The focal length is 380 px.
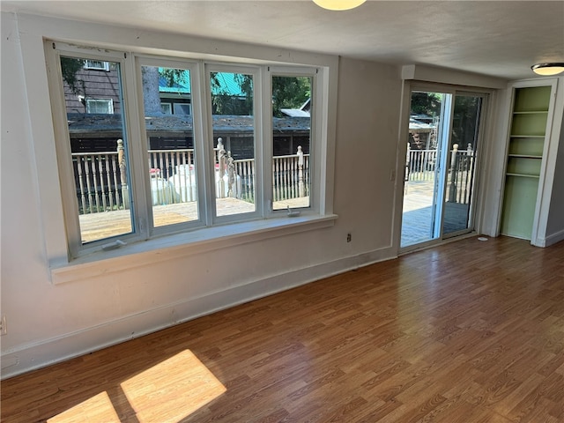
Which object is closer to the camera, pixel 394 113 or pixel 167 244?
pixel 167 244

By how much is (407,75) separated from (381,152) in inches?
32.9

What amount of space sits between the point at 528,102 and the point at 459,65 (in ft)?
6.61

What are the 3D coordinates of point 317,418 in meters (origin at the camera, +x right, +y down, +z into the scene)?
(0.19, 1.11, 2.02)

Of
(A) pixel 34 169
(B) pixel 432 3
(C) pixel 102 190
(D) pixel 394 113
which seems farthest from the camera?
(D) pixel 394 113

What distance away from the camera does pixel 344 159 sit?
380 cm

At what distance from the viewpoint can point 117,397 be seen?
2168 mm

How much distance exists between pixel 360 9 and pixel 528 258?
3.91 m

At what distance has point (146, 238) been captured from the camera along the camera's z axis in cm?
297

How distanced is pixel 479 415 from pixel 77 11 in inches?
123

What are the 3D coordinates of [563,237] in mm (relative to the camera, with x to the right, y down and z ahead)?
(3958, 365, 5297)

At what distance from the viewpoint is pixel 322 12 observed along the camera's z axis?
2.10 m

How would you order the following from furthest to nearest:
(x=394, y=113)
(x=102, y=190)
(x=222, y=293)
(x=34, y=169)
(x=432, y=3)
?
(x=394, y=113)
(x=222, y=293)
(x=102, y=190)
(x=34, y=169)
(x=432, y=3)

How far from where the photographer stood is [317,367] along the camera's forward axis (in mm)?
2453

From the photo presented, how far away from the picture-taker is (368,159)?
3992mm

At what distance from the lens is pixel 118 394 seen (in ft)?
7.21

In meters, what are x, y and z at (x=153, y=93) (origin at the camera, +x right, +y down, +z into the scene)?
(-0.98, -0.90, 2.88)

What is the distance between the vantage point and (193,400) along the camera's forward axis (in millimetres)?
2152

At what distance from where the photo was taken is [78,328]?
2.56m

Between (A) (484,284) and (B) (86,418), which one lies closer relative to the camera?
(B) (86,418)

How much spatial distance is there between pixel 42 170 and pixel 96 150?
0.42 meters

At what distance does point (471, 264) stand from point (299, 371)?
2830 millimetres

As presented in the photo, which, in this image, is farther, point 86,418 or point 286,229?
point 286,229
